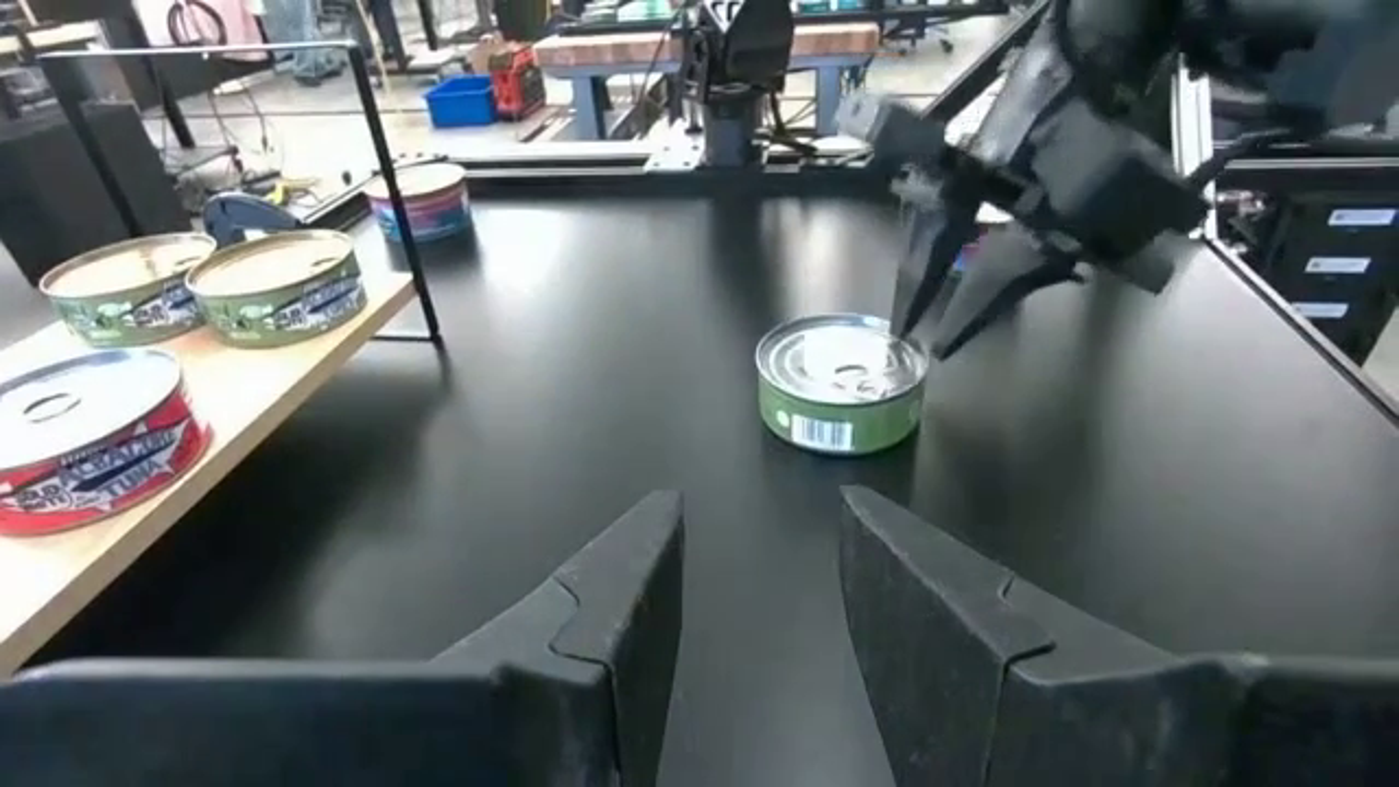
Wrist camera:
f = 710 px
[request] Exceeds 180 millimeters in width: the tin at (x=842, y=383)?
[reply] no
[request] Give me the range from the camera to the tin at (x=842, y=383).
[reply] 14 inches
